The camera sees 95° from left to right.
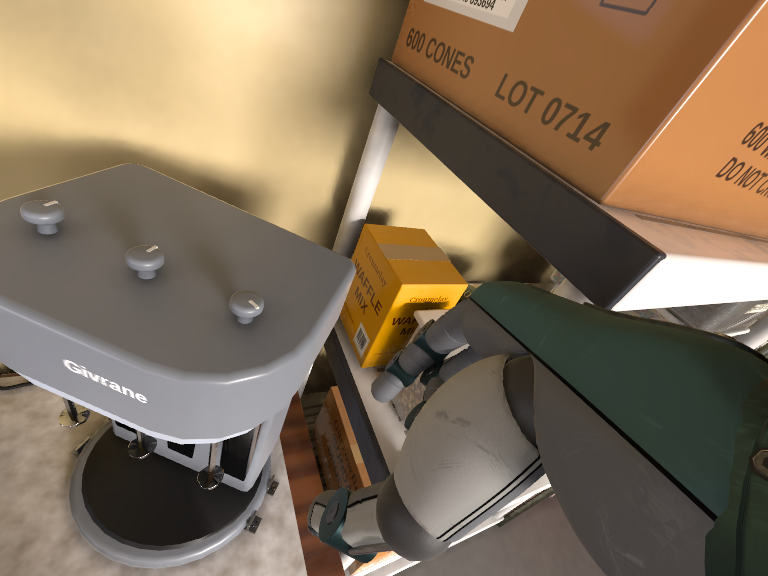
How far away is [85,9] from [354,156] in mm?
363

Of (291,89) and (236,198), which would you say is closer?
(291,89)

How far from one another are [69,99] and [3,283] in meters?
0.303

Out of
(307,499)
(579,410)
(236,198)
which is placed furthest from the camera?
(307,499)

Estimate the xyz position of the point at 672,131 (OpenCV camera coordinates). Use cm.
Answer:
(18.5, -10.0, 22.5)

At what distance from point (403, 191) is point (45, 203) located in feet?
1.763

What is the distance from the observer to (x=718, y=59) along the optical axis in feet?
0.648

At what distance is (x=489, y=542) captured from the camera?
4.641ft

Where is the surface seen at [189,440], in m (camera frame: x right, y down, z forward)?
(-0.170, 0.133, 0.306)

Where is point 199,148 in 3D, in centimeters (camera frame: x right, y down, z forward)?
(-26.8, -20.3, 50.9)

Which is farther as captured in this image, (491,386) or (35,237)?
(35,237)

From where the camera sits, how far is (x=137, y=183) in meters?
0.384

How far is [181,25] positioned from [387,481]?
53.7 cm

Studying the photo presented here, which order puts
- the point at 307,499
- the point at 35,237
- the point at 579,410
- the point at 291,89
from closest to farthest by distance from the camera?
the point at 579,410 < the point at 35,237 < the point at 291,89 < the point at 307,499

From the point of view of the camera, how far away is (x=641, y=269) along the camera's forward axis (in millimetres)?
216

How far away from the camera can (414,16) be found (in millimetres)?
446

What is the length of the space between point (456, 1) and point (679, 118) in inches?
11.05

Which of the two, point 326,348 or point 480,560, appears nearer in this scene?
point 326,348

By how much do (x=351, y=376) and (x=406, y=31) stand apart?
51.6cm

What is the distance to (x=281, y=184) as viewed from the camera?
0.594 m

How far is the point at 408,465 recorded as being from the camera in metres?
0.089

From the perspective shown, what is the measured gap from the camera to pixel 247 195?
23.01 inches

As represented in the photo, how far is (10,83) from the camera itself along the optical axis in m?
0.392
